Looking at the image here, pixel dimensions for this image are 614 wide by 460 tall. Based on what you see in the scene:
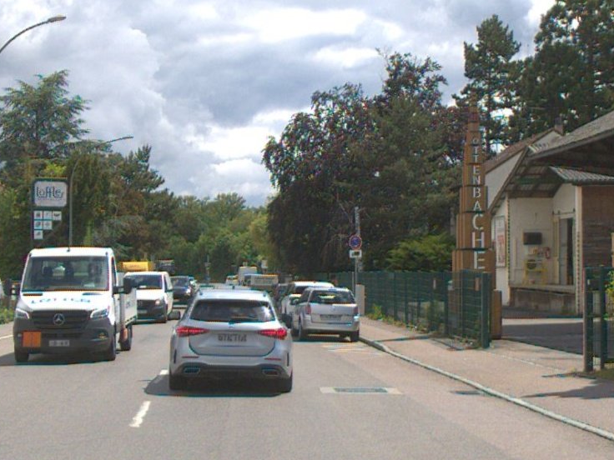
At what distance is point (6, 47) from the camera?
4499cm

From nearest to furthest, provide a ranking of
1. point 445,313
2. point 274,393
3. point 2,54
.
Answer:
point 274,393, point 445,313, point 2,54

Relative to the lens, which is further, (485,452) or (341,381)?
(341,381)

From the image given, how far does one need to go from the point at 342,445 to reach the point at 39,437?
3.17m

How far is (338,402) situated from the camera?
18.3 m

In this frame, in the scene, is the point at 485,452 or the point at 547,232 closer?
the point at 485,452

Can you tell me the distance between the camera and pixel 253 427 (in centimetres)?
1475

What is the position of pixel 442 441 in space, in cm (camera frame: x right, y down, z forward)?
(138, 206, 1376)

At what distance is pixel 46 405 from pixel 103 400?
37.1 inches

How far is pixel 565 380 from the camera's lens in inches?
859

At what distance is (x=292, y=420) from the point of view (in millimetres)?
15688

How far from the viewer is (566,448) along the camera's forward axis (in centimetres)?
1332

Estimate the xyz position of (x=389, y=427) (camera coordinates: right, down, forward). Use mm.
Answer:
(926, 2128, 15210)

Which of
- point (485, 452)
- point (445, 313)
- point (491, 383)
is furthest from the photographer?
point (445, 313)

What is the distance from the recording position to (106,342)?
87.8ft

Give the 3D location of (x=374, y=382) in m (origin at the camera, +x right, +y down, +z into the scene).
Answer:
(1.13, 2.42, 22.50)

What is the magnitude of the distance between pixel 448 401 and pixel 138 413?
487 centimetres

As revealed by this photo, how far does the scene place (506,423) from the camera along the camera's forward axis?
618 inches

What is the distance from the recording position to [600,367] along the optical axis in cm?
2355

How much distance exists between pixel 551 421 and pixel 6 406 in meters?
6.92

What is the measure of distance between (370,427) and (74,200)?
211 feet

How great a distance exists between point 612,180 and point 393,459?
4058 cm

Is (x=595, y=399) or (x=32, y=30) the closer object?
(x=595, y=399)
